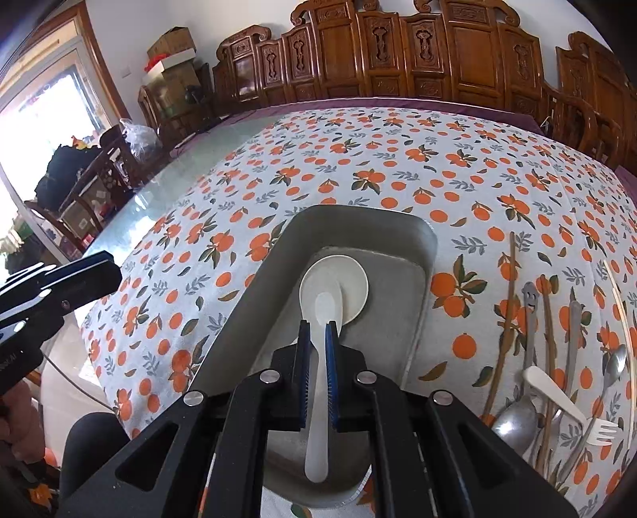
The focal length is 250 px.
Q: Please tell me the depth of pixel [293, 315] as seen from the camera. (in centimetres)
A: 21.4 cm
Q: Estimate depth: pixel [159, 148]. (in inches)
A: 53.7 in
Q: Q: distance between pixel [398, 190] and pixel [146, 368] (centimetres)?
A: 37.3 cm
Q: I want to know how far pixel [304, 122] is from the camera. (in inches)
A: 21.9 in
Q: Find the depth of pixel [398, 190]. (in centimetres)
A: 29.0 cm
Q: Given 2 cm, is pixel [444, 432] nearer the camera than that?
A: No
